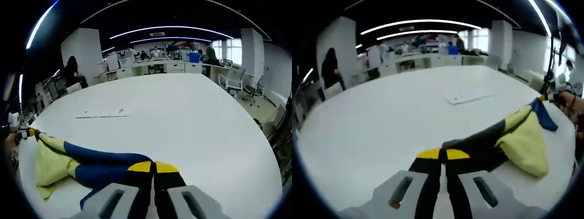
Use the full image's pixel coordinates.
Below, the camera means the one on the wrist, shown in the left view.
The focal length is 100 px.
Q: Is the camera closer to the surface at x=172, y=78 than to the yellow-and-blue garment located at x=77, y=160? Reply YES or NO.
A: NO
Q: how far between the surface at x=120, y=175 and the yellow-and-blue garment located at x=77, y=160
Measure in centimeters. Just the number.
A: 12.2
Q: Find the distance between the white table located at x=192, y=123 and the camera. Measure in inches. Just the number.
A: 9.5
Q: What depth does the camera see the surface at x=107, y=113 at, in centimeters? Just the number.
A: 33.8
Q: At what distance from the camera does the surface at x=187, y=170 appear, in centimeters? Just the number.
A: 14.3
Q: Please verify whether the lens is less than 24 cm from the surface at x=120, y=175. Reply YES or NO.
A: YES
